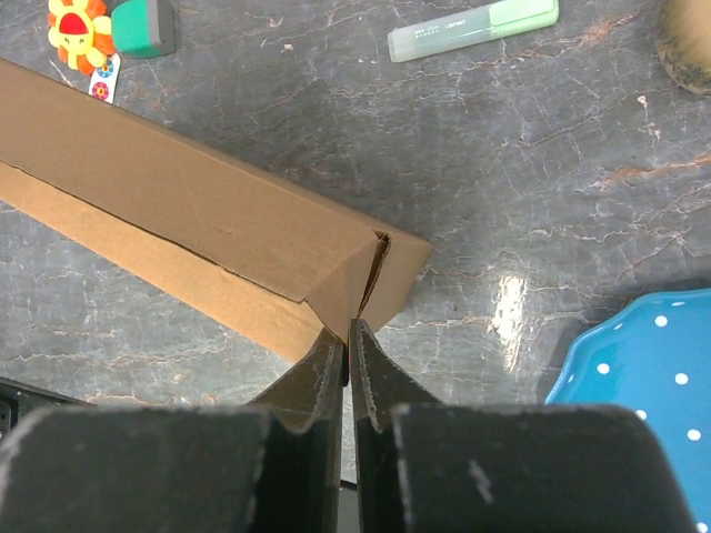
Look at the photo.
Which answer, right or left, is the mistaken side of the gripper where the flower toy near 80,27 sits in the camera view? Right.
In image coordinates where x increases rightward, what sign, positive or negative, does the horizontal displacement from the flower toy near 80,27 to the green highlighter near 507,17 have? Positive.
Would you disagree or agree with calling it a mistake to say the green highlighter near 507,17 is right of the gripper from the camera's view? Disagree.
